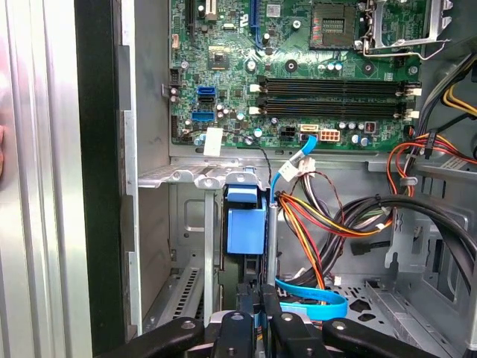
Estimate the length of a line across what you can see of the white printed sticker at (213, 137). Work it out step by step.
Real span ≈ 2.5 cm
Endpoints: (211, 156), (215, 127)
Apparent span = √((215 - 211)² + (156 - 127)²) = 29 px
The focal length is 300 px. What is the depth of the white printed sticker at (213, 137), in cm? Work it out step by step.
Depth = focal length × real span / apparent span = 300 × 2.5 / 29 = 25.9 cm
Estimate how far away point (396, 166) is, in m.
0.28
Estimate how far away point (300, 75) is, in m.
0.29
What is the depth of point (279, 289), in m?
0.23
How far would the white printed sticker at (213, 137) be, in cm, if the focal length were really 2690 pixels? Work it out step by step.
Depth = focal length × real span / apparent span = 2690 × 2.5 / 29 = 231.9 cm
